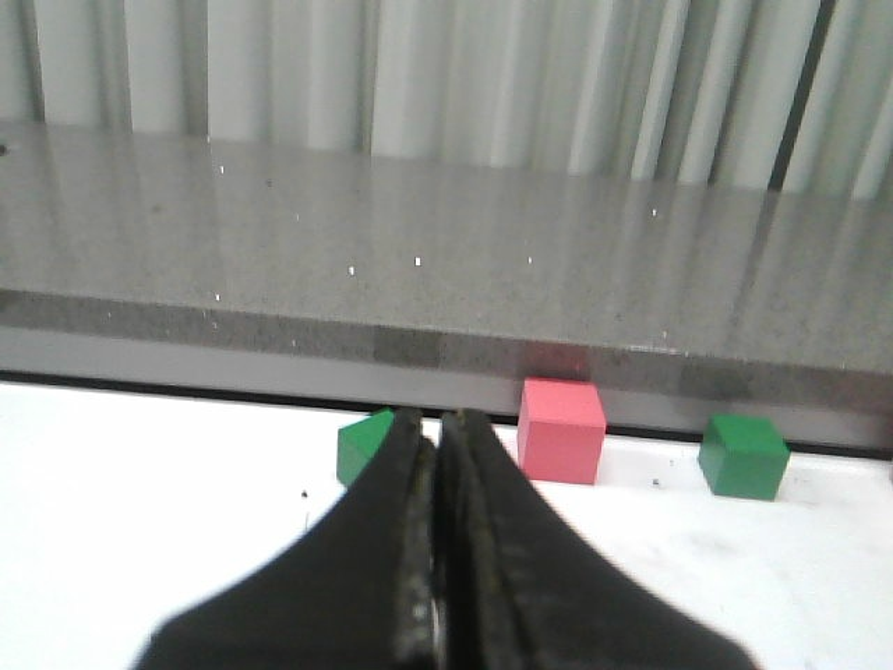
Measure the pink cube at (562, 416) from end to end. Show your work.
Physical size ≈ 8.0 cm
Endpoints: (557, 480), (566, 381)
Size in pixels = √((566 - 557)² + (480 - 381)²) = 99 px
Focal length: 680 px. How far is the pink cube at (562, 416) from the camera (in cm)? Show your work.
Depth = focal length · physical size / size in pixels = 680 · 8.0 / 99 = 54.9 cm
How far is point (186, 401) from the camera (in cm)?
60.9
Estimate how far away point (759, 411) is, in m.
0.59
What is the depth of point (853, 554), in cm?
50.4
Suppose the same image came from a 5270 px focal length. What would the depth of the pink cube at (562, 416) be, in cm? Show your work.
Depth = focal length · physical size / size in pixels = 5270 · 8.0 / 99 = 425.9 cm
